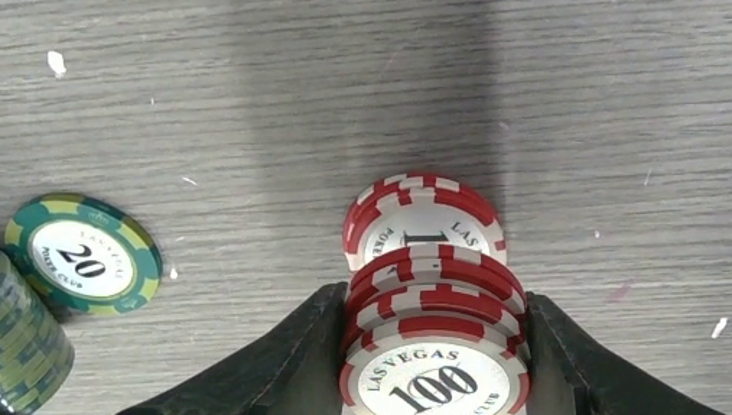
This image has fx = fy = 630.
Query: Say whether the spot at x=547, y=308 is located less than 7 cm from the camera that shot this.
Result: no
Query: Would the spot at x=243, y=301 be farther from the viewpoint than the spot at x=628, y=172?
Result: yes
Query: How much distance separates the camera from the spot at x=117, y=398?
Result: 21.9 cm
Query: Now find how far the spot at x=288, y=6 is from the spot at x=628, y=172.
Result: 8.8 cm
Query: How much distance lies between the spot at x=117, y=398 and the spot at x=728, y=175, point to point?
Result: 20.1 cm
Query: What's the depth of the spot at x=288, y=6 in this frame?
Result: 13.5 cm
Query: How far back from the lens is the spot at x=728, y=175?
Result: 14.4 cm
